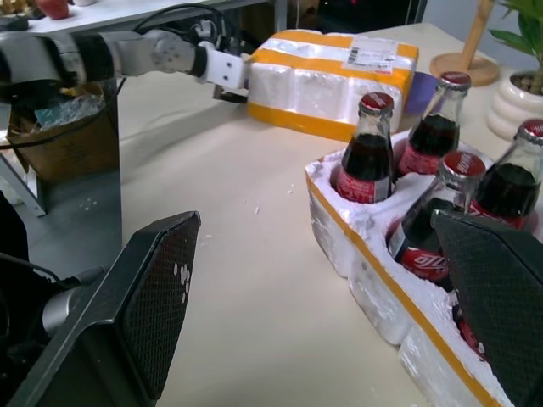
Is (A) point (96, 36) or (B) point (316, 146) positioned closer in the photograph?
(A) point (96, 36)

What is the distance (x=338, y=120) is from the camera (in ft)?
1.679

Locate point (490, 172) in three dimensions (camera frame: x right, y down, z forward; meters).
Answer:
(0.176, -0.025, 0.261)

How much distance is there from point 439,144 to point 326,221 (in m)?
0.135

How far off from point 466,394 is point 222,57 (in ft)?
1.642

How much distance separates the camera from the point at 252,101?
0.561 metres

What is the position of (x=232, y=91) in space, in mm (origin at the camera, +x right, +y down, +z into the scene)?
(-62, -199, 593)

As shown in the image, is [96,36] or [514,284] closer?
[514,284]

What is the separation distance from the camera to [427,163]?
33.7cm

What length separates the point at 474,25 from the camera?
0.569 meters

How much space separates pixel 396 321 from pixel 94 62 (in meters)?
0.438

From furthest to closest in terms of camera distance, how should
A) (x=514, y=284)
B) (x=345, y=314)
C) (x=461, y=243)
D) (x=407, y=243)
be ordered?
(x=345, y=314)
(x=407, y=243)
(x=461, y=243)
(x=514, y=284)

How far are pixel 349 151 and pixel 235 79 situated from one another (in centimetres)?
29.3

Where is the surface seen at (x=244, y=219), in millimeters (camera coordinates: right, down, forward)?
(-29, 20, 434)

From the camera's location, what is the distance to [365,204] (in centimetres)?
31.3

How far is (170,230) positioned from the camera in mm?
81

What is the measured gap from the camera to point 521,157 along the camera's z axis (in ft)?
0.797

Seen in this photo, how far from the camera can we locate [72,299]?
1.465 feet

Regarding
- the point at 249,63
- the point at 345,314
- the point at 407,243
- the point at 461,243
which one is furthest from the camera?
the point at 249,63

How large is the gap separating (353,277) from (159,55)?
1.277ft

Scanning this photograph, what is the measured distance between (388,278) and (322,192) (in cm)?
10.0

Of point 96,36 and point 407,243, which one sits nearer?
point 407,243

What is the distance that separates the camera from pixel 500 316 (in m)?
0.073
